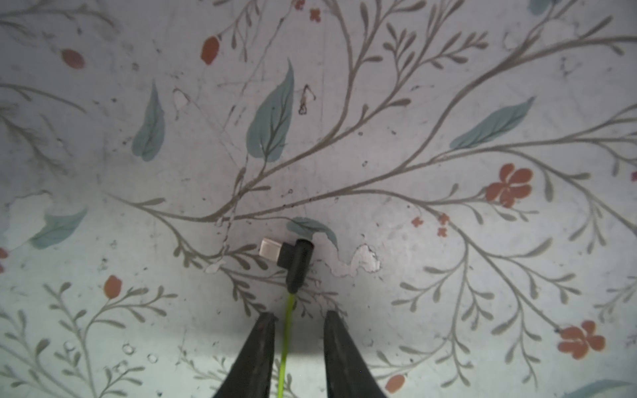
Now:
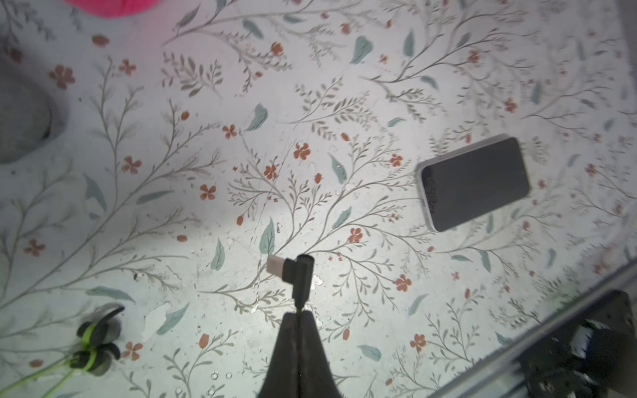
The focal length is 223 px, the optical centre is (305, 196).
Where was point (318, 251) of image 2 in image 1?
[391, 195]
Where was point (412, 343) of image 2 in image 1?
out of view
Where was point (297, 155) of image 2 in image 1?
out of view
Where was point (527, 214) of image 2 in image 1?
out of view
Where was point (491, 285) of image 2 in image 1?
out of view
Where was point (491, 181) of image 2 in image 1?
out of view
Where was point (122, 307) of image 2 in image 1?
out of view
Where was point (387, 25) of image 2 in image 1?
out of view
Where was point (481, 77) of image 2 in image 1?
out of view
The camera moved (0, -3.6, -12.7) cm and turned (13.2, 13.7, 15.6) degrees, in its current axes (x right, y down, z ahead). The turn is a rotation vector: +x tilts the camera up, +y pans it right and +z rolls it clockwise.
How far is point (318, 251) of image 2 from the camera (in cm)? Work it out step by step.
Same point in image 1: (391, 195)
Lens distortion: small
With the camera's turn undone = (391, 195) rotated by (-13.2, -13.7, -15.6) degrees = (339, 230)
Disparity in x = 339 - 318 = 21 px
Pixels from centre = 339 - 305 = 34 px
Depth = (focal length * move right - pixels from centre * move ahead) / disparity = (223 * 0 - 34 * (-12.7)) / 21 = (0 - (-431.8)) / 21 = 431.8 / 21 = 20.6 cm
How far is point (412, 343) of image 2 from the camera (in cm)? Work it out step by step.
Same point in image 1: out of view, so can't triangulate
Estimated depth: about 23.3 cm
